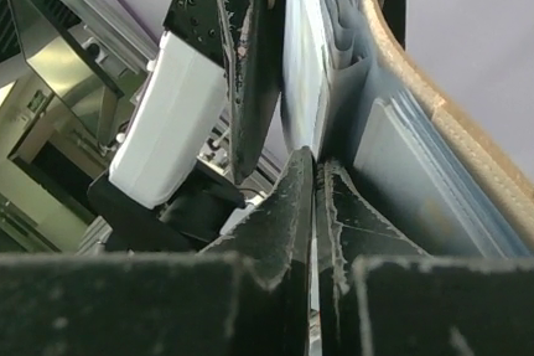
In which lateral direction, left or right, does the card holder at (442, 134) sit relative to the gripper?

Right

